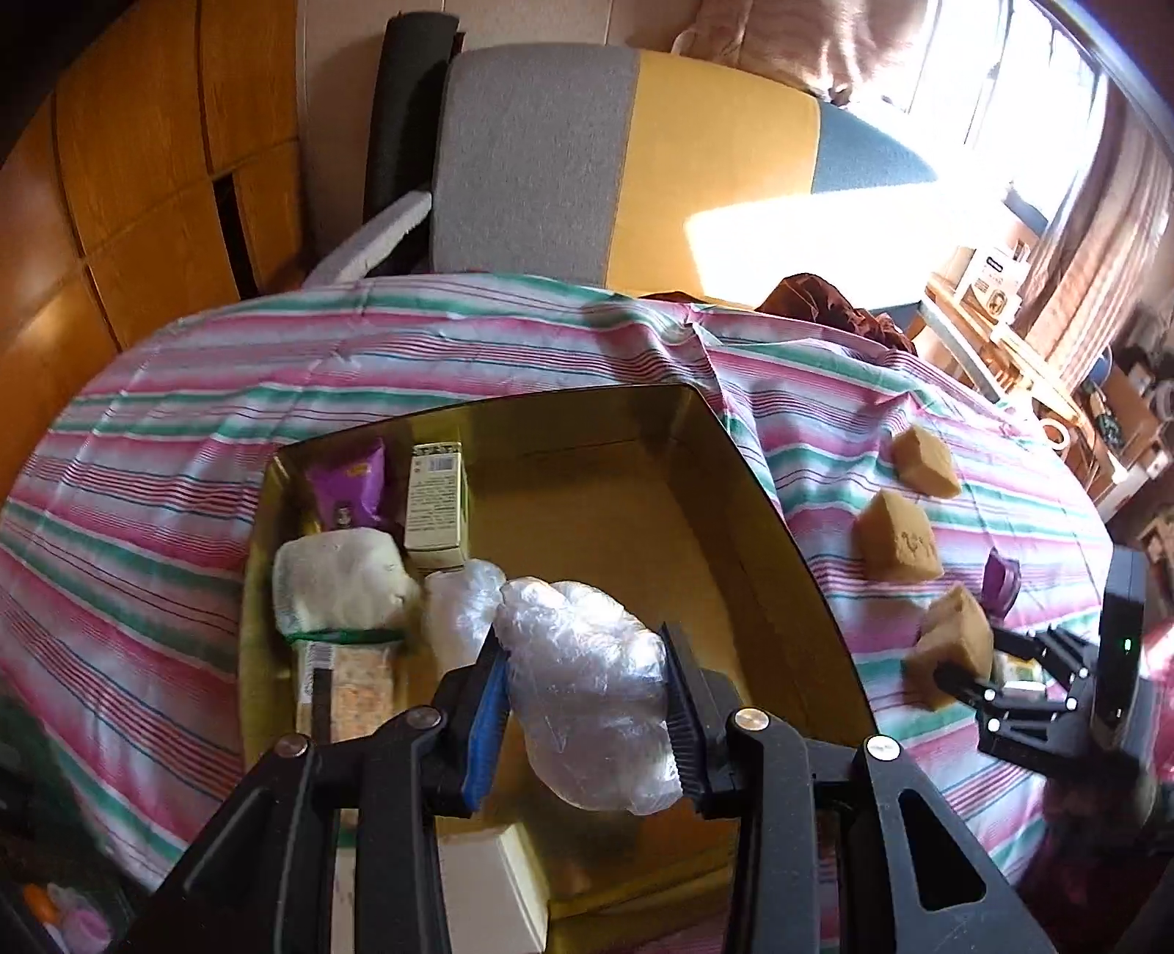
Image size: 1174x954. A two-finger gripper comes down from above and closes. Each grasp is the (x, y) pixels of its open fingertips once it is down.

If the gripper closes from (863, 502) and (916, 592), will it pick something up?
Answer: Yes

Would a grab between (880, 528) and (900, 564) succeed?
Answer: No

